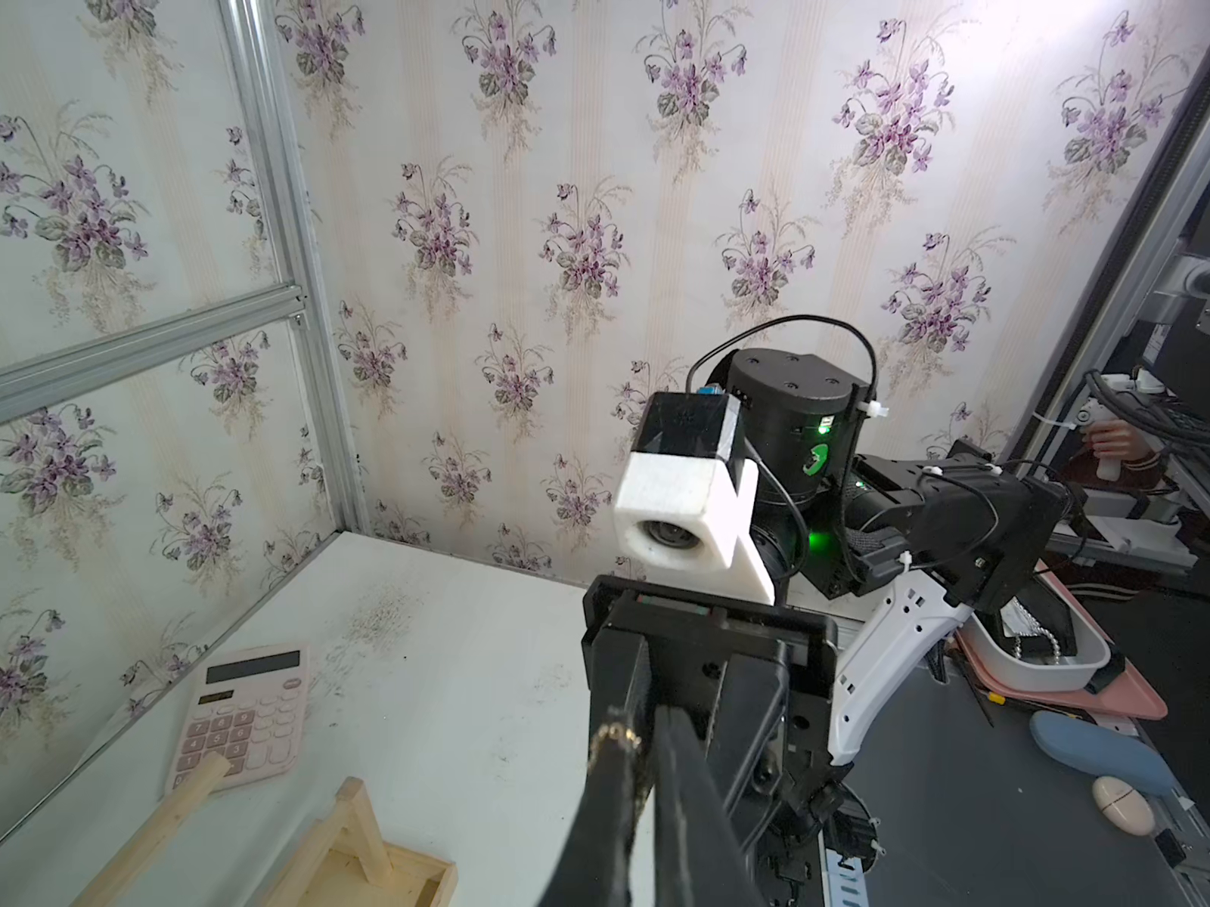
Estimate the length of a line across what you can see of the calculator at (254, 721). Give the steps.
Physical size ≈ 12.9 cm
Edge pixels: (187, 712), (301, 728)
Size in pixels = √((301 − 187)² + (728 − 712)²) = 115 px
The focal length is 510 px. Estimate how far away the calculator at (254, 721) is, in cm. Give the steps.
Depth = focal length × physical size / size in pixels = 510 × 12.9 / 115 = 57.2 cm
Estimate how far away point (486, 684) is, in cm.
68.8
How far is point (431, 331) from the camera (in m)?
0.77
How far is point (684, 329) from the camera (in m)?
0.70
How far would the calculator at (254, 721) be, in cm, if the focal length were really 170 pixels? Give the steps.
Depth = focal length × physical size / size in pixels = 170 × 12.9 / 115 = 19.1 cm
